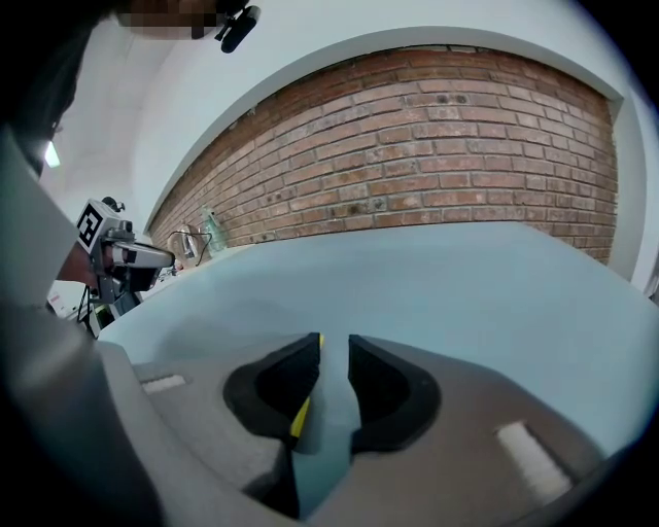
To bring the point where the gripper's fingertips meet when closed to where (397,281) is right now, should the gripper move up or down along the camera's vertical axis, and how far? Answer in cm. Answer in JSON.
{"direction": "up", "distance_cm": 2.9}

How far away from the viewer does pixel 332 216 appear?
2.009 ft

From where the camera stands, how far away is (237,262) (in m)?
0.52

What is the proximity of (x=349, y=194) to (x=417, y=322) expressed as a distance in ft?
1.71

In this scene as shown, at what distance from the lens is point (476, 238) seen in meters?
0.30

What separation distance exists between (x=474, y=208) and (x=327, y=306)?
0.58m

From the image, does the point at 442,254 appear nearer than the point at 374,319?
No

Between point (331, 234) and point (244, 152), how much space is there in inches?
24.00

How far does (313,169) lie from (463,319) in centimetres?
64.1

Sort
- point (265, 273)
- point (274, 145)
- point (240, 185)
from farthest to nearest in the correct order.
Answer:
1. point (240, 185)
2. point (274, 145)
3. point (265, 273)

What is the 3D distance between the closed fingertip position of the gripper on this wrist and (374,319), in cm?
7.8

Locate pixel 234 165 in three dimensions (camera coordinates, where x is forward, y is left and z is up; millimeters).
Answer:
(674, 520, 531)

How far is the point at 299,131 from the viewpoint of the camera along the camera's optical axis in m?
0.51

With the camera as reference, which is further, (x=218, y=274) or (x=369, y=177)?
(x=369, y=177)

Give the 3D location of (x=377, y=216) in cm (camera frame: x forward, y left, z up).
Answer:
(54.9, -16.5, 17.6)

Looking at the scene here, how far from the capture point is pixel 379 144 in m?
0.44

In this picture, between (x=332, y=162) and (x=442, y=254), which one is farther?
(x=332, y=162)

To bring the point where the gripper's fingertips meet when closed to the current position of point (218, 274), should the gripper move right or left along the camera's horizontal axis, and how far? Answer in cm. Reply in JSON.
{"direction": "left", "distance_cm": 35.5}

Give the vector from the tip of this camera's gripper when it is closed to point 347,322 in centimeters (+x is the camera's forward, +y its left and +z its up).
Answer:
(6.2, -2.4, -1.1)

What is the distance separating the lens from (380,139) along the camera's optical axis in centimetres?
43.3

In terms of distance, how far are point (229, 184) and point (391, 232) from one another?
88.6cm

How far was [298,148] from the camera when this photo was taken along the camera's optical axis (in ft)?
1.77

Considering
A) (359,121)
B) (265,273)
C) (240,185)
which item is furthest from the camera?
(240,185)

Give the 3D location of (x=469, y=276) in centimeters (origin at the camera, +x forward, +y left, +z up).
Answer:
(18.4, -19.7, -1.6)

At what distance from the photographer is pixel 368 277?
0.25 meters

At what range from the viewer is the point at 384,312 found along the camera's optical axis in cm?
17.0

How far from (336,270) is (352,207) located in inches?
14.01
